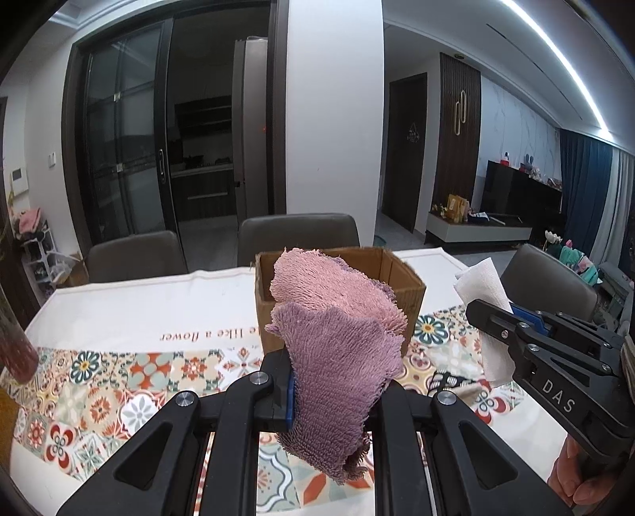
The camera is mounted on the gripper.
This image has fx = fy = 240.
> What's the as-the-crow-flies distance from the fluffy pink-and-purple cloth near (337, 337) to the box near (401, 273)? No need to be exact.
around 33 cm
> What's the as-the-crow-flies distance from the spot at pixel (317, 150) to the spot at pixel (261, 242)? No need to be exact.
around 86 cm
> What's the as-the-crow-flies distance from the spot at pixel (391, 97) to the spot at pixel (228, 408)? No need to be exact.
around 395 cm
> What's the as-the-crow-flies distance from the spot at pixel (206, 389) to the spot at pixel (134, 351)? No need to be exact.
around 20 cm
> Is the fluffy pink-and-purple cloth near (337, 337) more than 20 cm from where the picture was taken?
no
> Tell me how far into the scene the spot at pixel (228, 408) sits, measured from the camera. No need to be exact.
around 6 cm
